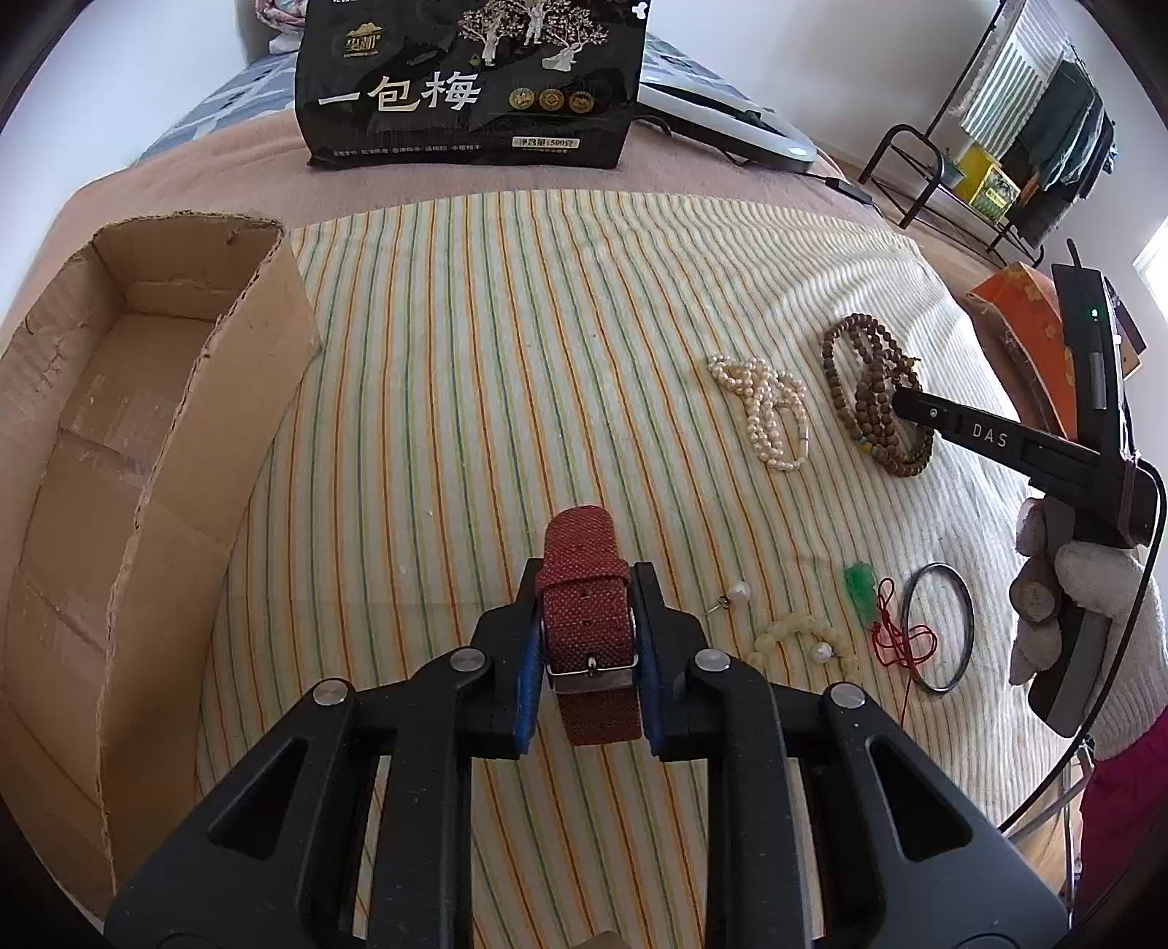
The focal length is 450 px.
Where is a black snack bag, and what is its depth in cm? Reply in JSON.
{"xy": [501, 100], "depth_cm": 22.3}
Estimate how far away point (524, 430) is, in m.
0.166
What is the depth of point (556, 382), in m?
0.178
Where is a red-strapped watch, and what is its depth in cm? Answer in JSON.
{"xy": [582, 581], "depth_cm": 10.3}
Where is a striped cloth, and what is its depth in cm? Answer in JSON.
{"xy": [509, 367], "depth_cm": 17.8}
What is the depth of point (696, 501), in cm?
16.8
